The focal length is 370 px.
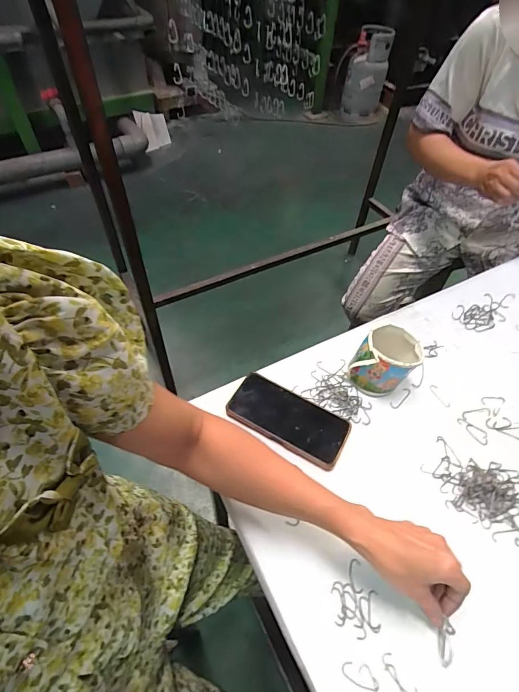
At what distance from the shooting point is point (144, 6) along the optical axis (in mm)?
2005

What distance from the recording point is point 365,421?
540mm

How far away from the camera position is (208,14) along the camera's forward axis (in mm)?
798

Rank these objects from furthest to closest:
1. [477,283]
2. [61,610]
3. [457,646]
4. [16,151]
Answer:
[16,151] > [477,283] > [457,646] > [61,610]

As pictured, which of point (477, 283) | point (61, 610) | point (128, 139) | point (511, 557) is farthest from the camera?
point (128, 139)

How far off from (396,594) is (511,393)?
35.9 cm

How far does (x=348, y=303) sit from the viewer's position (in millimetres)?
1122

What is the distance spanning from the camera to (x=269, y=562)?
0.429 metres

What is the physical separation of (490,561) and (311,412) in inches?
10.73

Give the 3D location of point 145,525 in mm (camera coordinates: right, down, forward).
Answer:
(-155, 243, 502)

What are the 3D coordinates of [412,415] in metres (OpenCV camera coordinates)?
(0.227, 0.103, 0.552)

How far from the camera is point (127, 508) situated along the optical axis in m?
0.472

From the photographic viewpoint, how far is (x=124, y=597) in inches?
15.94

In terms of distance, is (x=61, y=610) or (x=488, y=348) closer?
(x=61, y=610)

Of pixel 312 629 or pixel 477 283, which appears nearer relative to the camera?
pixel 312 629

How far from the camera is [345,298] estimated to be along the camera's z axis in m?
1.159

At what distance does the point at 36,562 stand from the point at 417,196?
3.750 ft

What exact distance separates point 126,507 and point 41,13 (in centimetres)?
97.5

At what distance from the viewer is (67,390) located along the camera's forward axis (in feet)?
0.808

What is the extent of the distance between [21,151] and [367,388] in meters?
2.418

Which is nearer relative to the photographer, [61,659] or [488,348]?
[61,659]

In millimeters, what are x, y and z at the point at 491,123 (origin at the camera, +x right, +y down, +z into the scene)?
(518, -498, 829)

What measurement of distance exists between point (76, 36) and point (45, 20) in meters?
0.296
